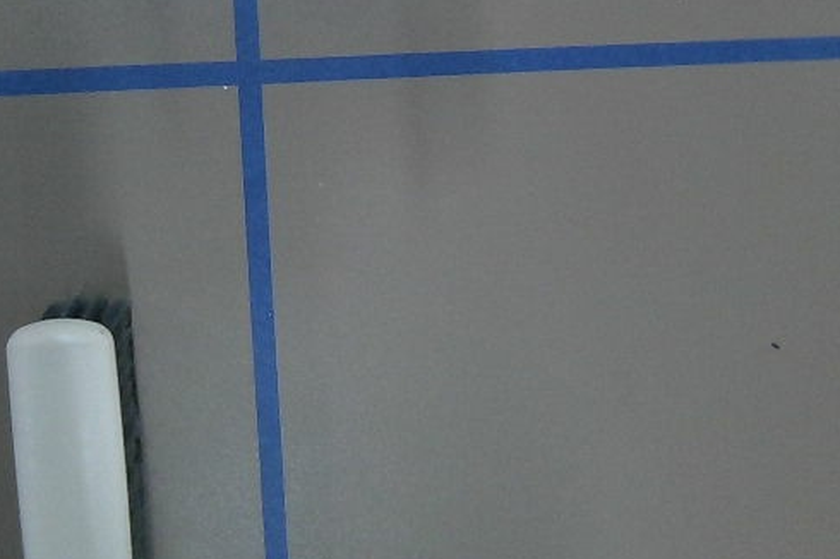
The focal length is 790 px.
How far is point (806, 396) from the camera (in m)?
0.362
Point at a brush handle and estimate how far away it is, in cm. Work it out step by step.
Position in the image: (62, 364)
Edge pixels: (20, 497), (126, 489)
Span in the image = √((126 − 20)² + (497 − 489)²) = 106 px
Actual span ≈ 3.7 cm
Depth = focal length × actual span ÷ span in the image = 790 × 3.7 ÷ 106 = 27.6 cm
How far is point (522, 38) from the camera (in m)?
0.338
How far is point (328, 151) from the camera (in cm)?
33.5
